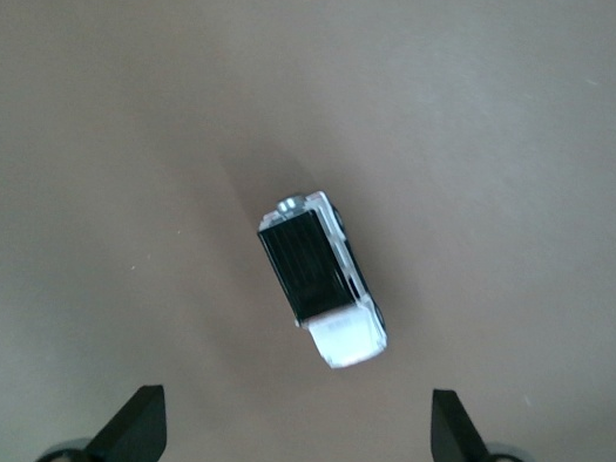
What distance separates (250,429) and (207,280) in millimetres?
133

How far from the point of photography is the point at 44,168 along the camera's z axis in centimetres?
37.4

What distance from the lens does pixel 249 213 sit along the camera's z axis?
0.352 meters

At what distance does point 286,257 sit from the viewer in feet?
0.967

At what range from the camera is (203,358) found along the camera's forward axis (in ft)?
1.246

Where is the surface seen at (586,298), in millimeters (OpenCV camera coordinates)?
(204, 50, 320)

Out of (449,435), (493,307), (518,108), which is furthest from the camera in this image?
(493,307)

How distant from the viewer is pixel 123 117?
35.5 centimetres

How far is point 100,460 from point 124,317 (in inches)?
11.35

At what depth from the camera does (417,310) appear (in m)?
0.343

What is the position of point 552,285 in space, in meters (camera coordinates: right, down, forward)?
(0.180, 0.040, 0.323)

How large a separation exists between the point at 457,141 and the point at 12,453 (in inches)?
18.79

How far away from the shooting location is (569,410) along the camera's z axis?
336 millimetres

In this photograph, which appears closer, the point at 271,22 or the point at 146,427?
the point at 146,427

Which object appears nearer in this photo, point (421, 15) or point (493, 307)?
point (421, 15)

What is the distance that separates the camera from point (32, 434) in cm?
42.1

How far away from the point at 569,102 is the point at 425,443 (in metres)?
0.281

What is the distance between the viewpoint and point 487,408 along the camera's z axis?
347mm

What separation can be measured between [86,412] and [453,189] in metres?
0.366

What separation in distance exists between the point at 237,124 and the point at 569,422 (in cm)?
34.2

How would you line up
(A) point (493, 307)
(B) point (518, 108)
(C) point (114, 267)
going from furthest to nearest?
(C) point (114, 267)
(A) point (493, 307)
(B) point (518, 108)

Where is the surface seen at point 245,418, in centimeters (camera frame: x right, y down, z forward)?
(-5.2, 15.8, 38.3)

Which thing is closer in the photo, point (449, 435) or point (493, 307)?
point (449, 435)
